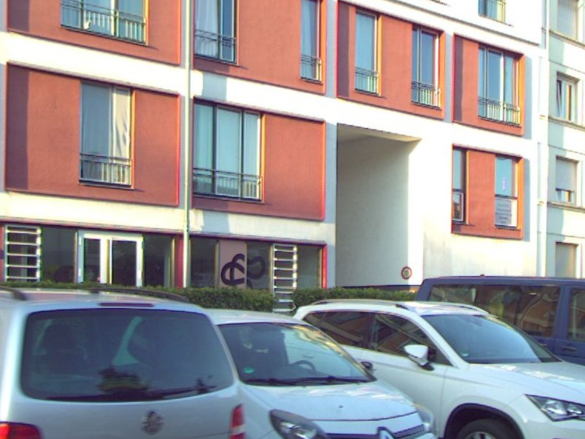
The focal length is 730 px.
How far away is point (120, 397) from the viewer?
11.7ft

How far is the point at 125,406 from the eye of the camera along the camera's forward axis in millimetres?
3597

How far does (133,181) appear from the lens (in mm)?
18089

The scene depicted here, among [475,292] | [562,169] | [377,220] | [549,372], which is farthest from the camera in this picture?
[562,169]

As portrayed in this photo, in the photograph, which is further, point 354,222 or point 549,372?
point 354,222

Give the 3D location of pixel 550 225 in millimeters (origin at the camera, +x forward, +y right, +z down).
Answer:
(28262, 9403, 306)

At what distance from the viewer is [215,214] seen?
1946cm

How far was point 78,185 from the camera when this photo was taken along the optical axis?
17.2m

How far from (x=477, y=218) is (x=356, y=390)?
21136 millimetres

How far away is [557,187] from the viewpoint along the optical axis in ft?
96.8

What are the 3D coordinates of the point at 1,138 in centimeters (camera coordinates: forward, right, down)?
(1617, -660, -179)

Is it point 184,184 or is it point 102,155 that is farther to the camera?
point 184,184

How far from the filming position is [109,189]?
17.7m

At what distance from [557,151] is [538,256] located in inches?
165

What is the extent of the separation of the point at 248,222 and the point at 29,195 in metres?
6.06

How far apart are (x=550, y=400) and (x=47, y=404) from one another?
4.33 meters

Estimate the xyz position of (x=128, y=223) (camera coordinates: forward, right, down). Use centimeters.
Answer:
(1798, -412, 9)

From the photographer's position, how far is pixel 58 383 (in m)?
3.36

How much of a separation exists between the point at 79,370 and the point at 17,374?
29 cm

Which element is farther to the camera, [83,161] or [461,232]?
[461,232]

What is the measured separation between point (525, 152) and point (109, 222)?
637 inches

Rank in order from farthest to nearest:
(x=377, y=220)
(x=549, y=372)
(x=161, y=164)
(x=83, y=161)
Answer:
(x=377, y=220), (x=161, y=164), (x=83, y=161), (x=549, y=372)

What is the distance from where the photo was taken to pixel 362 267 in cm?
2534
